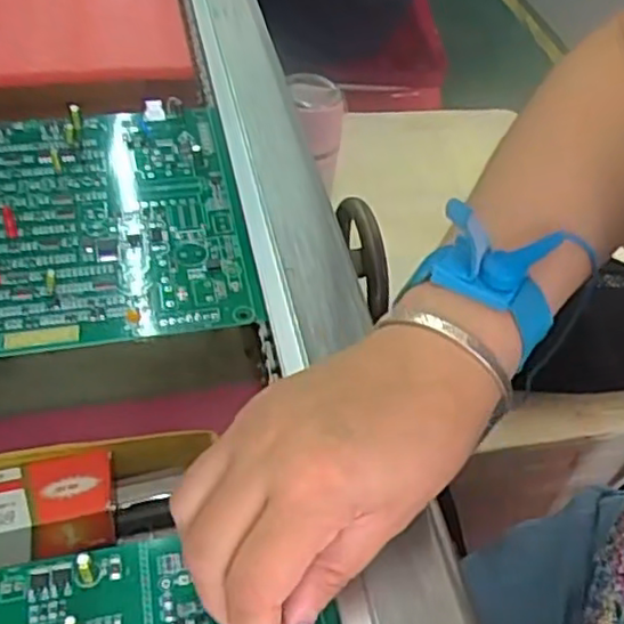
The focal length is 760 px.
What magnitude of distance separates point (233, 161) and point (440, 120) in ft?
1.576

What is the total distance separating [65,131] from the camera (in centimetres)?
44.6

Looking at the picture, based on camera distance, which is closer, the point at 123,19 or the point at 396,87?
the point at 123,19

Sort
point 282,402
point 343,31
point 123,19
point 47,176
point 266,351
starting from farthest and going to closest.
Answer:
1. point 343,31
2. point 123,19
3. point 47,176
4. point 266,351
5. point 282,402

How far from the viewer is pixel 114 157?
44.5 centimetres

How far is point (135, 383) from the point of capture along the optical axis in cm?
46.3

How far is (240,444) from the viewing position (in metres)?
0.253

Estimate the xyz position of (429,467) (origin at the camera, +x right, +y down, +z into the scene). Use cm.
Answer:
(3.8, 5.0, 25.2)

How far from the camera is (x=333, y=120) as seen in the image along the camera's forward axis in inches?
24.88

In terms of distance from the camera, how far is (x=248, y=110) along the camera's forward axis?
0.459 metres

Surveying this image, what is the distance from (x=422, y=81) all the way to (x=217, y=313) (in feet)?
2.625

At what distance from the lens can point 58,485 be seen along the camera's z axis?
0.367m

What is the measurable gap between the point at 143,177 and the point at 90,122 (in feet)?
0.201

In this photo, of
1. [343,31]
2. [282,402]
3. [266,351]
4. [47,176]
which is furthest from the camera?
[343,31]

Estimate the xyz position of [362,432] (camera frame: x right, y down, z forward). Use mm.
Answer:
(16, 38, 241)

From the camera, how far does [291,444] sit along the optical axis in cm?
24.0

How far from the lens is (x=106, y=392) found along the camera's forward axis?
458 millimetres

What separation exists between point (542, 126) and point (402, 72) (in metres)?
0.762

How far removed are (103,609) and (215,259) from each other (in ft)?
0.581

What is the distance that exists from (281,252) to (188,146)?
11.0cm

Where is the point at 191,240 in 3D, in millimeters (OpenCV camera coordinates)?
(-64, -38, 404)

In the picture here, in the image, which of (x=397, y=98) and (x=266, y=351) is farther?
(x=397, y=98)
